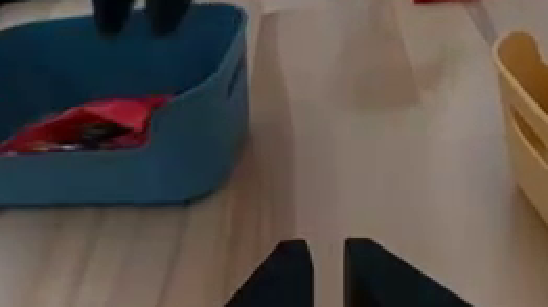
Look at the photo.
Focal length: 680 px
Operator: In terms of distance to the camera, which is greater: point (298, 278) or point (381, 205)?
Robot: point (381, 205)
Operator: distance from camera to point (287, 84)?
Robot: about 39.1 cm
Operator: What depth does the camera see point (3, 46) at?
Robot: about 36.8 cm
